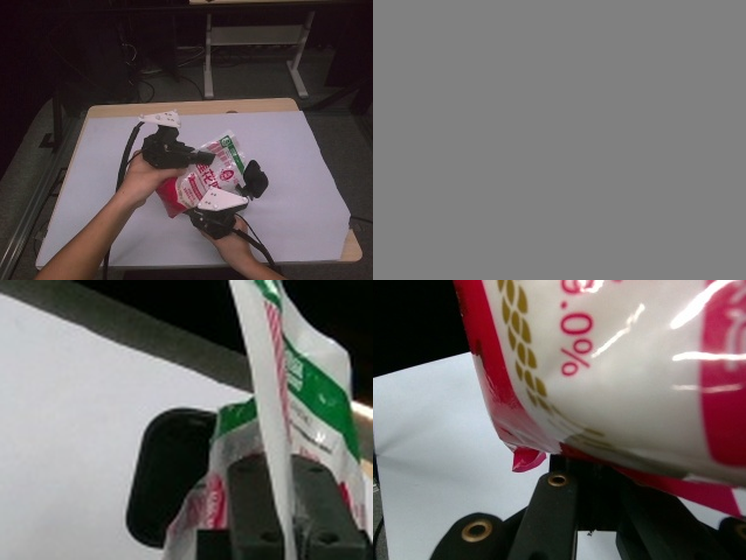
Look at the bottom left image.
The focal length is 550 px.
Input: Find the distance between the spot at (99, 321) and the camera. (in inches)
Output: 66.4 inches
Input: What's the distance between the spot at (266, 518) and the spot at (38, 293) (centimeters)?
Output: 173.6 centimeters
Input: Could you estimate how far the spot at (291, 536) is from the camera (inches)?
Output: 3.3 inches
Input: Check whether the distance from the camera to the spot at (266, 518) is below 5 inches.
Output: Yes
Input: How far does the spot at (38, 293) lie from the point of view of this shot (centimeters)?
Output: 171.8 centimeters
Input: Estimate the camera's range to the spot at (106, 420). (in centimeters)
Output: 45.5 centimeters
